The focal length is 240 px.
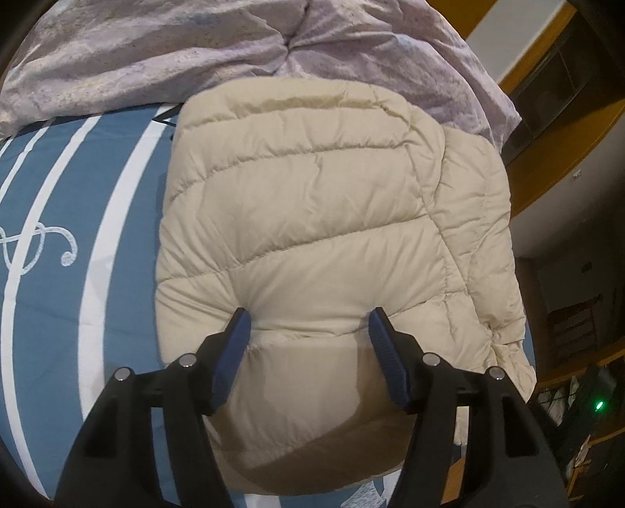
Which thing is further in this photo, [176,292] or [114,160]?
[114,160]

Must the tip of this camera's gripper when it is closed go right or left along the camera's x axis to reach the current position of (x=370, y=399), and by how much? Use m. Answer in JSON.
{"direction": "right", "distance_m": 0.029}

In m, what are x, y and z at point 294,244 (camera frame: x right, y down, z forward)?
(-0.008, -0.005, 0.115)

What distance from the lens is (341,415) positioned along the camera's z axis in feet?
0.309

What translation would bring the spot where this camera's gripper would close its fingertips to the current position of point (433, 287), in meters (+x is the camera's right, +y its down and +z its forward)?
(0.074, -0.015, 0.000)

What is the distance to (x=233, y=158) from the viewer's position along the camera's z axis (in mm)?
120

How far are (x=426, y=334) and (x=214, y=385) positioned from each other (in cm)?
11.2

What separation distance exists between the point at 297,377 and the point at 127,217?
20.8cm

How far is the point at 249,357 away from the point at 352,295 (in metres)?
0.059

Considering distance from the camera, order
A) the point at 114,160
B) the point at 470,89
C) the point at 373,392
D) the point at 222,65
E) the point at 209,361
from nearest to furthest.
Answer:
the point at 209,361
the point at 373,392
the point at 114,160
the point at 222,65
the point at 470,89

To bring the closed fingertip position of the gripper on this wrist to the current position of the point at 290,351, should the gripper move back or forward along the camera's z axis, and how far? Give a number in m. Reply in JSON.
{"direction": "back", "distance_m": 0.024}

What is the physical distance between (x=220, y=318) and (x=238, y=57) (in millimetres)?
344

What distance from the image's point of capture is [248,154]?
0.121 meters

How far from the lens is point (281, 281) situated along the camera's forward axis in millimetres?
111

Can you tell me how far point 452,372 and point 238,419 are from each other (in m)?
0.097

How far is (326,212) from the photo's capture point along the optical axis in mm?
116

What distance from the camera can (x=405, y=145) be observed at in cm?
14.0

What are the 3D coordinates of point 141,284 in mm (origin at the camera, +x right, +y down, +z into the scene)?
(-140, 25, 160)

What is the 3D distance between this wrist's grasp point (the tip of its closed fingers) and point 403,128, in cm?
13.8

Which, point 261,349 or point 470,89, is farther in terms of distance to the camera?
point 470,89

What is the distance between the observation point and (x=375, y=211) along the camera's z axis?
0.124 meters

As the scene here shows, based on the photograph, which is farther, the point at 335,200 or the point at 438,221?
the point at 438,221

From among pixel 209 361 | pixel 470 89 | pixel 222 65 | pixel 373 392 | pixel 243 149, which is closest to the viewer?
pixel 209 361

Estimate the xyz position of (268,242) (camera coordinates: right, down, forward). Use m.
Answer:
(-0.020, -0.006, 0.113)

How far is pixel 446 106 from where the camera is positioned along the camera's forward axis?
1.021ft

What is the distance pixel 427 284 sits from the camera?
12.9 centimetres

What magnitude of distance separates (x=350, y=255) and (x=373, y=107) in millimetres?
110
